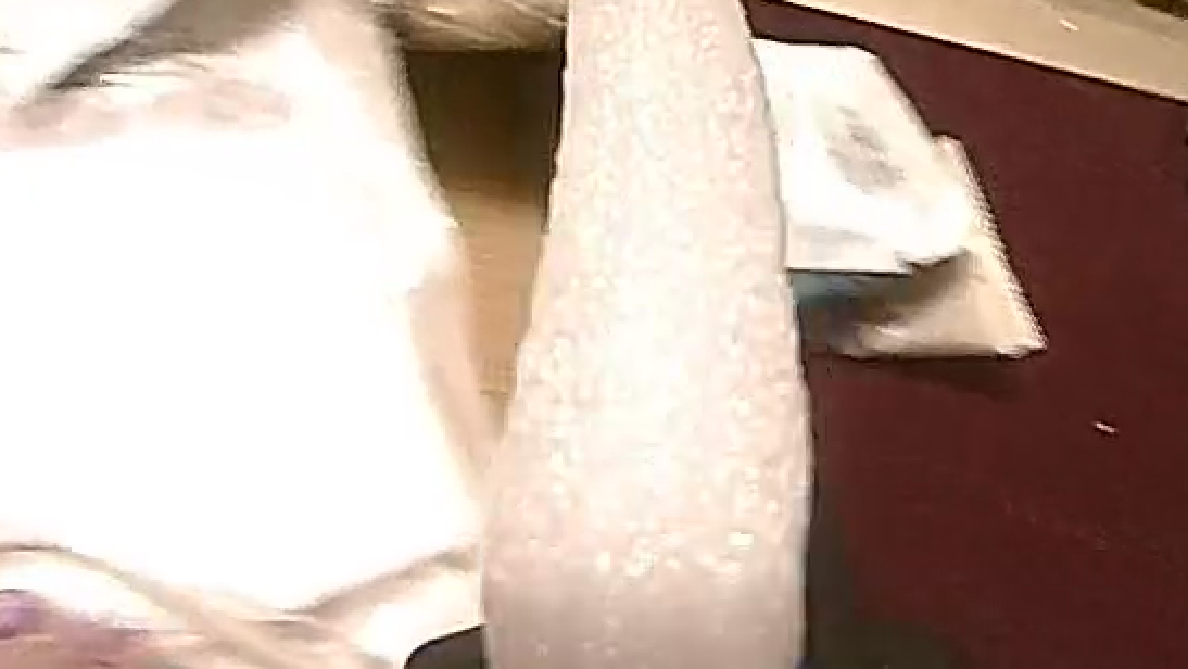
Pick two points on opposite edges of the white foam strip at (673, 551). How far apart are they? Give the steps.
Real size ≈ 1.6 cm
Edges: (487, 540), (803, 559)
Size in pixels = sqrt((803 - 487)^2 + (559 - 540)^2) = 317 px
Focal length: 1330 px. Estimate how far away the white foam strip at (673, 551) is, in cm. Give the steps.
Depth = focal length * real size / size in pixels = 1330 * 1.6 / 317 = 6.7 cm
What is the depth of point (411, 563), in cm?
18.7
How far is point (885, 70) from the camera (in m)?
0.349
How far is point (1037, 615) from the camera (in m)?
0.245
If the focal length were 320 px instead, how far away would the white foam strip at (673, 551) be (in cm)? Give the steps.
Depth = focal length * real size / size in pixels = 320 * 1.6 / 317 = 1.6 cm
